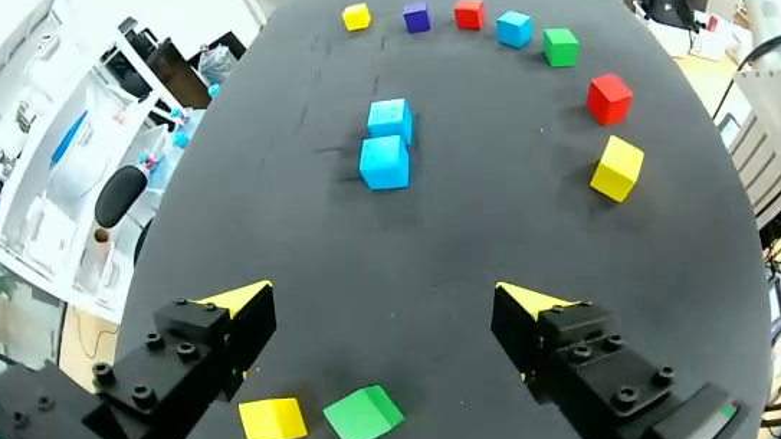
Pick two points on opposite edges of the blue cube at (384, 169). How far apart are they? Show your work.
Actual size ≈ 4.0 cm
Endpoints: (384, 137), (384, 189)
Size in pixels = 189 − 137 = 52 px
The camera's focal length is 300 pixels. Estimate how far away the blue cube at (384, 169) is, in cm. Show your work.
Depth = focal length × actual size ÷ size in pixels = 300 × 4.0 ÷ 52 = 23.1 cm
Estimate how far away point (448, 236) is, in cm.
20.3
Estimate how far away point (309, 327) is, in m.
0.193
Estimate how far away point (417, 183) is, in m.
0.236
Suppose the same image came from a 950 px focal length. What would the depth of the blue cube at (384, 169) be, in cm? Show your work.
Depth = focal length × actual size ÷ size in pixels = 950 × 4.0 ÷ 52 = 73.1 cm
